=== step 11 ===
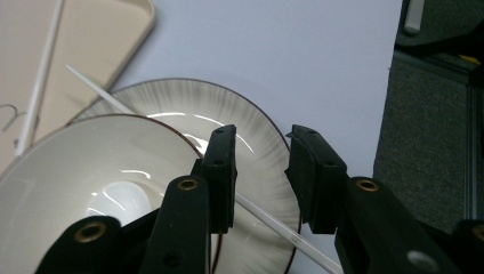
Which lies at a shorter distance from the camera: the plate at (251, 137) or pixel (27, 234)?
Closer: pixel (27, 234)
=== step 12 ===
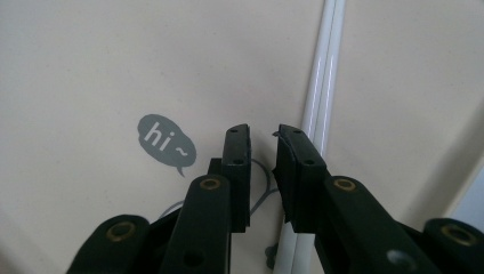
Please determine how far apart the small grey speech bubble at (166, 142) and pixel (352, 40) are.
Around 0.108 m.
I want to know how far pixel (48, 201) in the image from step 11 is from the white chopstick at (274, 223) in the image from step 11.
Around 0.137 m.
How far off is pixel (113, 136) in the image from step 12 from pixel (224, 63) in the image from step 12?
Approximately 0.064 m.
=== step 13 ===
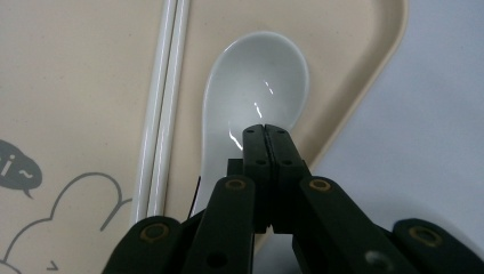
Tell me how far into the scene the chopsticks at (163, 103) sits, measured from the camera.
Depth: 0.117 m.
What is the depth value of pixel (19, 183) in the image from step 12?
I'd estimate 0.110 m.
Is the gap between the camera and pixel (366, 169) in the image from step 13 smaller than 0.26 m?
yes
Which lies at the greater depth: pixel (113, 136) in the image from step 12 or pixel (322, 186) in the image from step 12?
It's pixel (113, 136) in the image from step 12.
